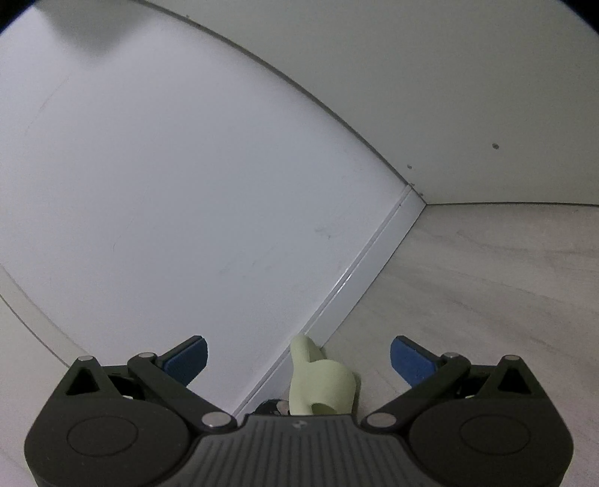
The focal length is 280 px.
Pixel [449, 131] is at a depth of 33.8 centimeters.
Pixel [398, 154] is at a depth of 49.6 centimeters.
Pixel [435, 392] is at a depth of 6.6 centimeters.
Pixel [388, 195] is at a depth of 57.6 centimeters.
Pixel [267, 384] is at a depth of 58.5 centimeters.
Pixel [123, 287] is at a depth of 50.1 centimeters.
